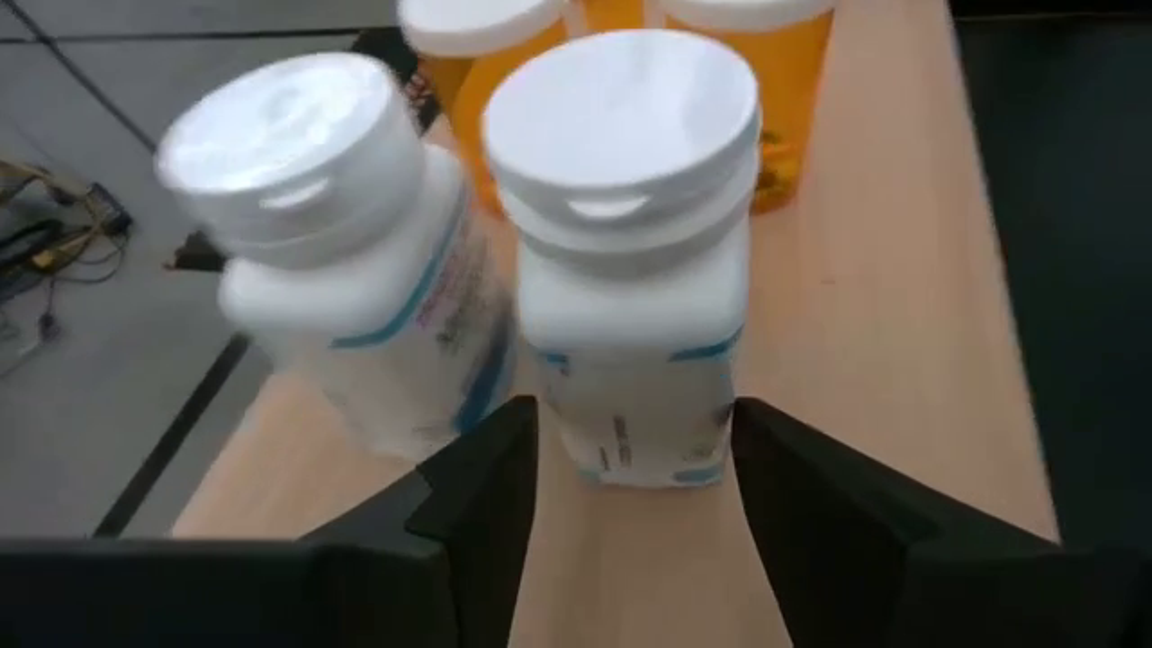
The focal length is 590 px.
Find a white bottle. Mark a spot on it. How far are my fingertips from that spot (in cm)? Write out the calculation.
Where the fingertips would meet: at (635, 432), depth ≈ 11.0 cm
White bottle: at (627, 252), depth ≈ 7.5 cm
Forward = object depth − fingertip depth = 7.5 − 11.0 = -3.5 cm
Right of the fingertips ≈ -0.4 cm
Down from the fingertips ≈ -2.9 cm
Total distance = √(forward² + right² + down²) = √((-3.5)² + (-0.4)² + (-2.9)²) = 4.6 cm
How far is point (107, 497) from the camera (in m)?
1.35
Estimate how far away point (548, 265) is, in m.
0.08
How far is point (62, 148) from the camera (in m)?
2.39
